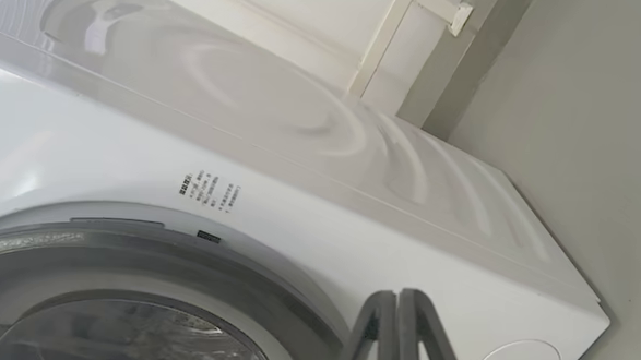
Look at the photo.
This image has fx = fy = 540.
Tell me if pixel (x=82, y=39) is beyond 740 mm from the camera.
no

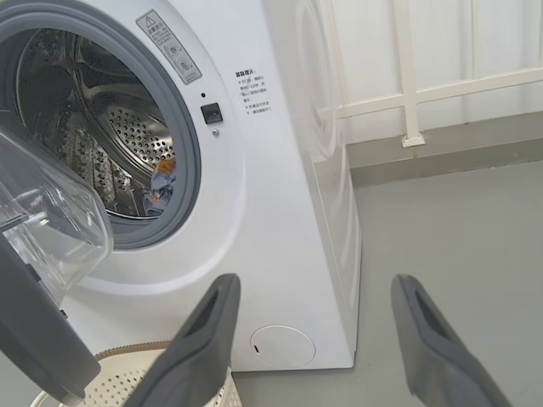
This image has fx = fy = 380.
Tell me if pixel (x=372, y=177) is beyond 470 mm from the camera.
yes

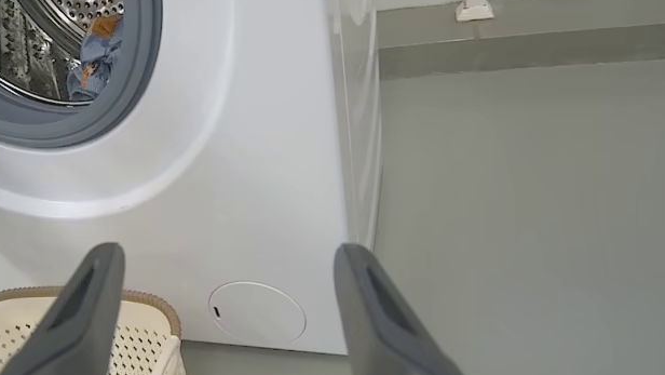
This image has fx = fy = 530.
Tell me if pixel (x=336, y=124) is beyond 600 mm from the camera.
no

